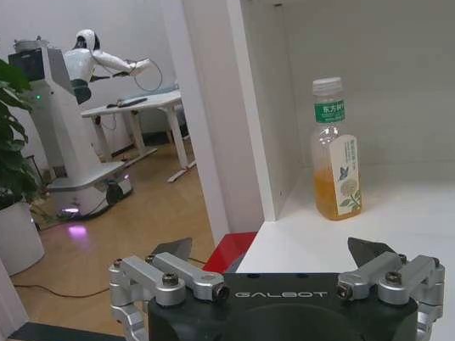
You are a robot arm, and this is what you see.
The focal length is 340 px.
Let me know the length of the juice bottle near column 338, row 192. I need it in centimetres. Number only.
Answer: 20.3
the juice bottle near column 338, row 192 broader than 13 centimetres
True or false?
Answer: false
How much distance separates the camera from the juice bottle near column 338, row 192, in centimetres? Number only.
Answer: 47.8
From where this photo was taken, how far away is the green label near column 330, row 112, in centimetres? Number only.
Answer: 45.7
